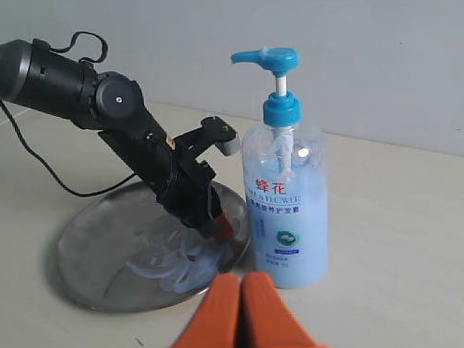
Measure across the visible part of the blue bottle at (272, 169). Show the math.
True span ≈ 8.1 cm
Edge pixels: (243, 172), (324, 164)
Span in the image = √((324 - 243)² + (172 - 164)²) = 81 px
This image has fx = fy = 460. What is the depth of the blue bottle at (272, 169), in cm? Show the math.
Depth = focal length × true span / span in the image = 460 × 8.1 / 81 = 46.0 cm
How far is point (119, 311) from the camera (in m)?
0.514
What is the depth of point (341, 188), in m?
0.665
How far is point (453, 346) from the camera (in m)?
0.446
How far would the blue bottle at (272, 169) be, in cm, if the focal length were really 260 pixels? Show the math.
Depth = focal length × true span / span in the image = 260 × 8.1 / 81 = 26.0 cm
